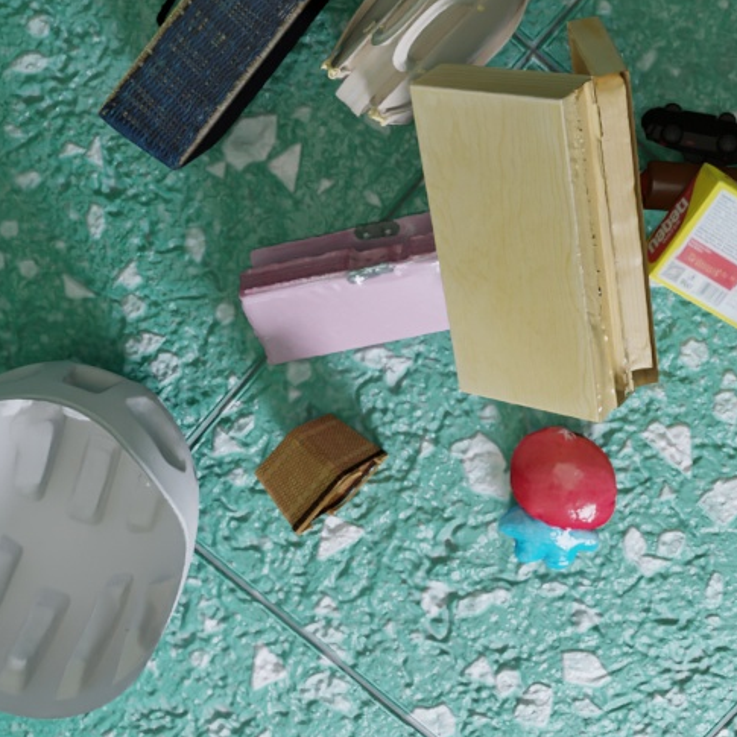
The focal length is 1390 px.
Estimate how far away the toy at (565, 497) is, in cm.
113.8
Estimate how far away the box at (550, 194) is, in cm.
99.6
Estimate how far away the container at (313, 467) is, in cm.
111.0
